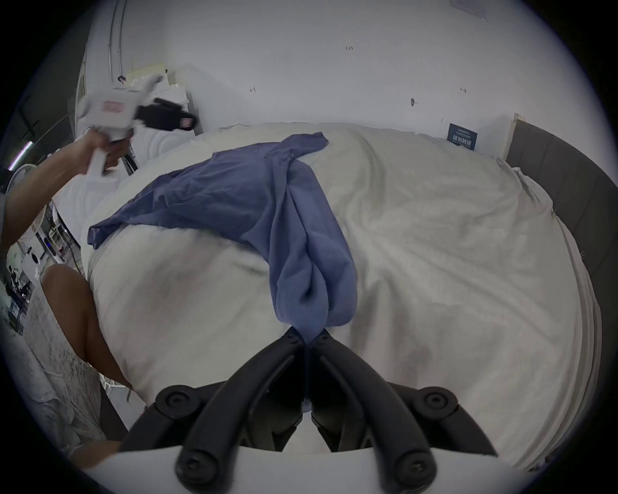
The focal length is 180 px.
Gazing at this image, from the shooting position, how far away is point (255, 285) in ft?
0.61

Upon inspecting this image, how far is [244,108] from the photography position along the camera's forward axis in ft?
3.29

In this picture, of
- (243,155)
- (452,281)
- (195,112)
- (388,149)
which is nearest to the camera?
(452,281)

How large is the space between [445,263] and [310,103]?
3.641 feet

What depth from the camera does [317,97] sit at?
2.690ft

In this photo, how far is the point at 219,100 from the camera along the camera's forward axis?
99.6 cm

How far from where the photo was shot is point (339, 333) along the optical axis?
5.65 inches

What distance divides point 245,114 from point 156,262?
1297 millimetres

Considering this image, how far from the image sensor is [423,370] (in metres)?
0.11

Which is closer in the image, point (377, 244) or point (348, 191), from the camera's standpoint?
point (377, 244)

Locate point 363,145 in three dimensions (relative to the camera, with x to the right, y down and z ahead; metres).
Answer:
(0.156, -0.294, 0.461)

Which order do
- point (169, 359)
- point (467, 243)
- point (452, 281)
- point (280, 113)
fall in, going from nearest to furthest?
point (169, 359) < point (452, 281) < point (467, 243) < point (280, 113)

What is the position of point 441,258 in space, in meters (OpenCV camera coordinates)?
(0.161, 0.014, 0.185)

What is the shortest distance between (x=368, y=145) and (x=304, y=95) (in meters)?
0.73

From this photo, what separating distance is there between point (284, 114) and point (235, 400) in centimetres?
128.6

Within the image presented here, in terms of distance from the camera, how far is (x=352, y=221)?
23.5cm

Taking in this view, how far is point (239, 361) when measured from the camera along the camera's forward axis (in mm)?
134

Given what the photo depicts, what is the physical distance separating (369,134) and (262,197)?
53.4 centimetres

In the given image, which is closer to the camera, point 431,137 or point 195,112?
point 431,137

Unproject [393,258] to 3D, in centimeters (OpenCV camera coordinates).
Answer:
(9.6, 1.3, 19.2)

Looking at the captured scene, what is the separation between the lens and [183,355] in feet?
0.44

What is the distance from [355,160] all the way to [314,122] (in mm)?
791
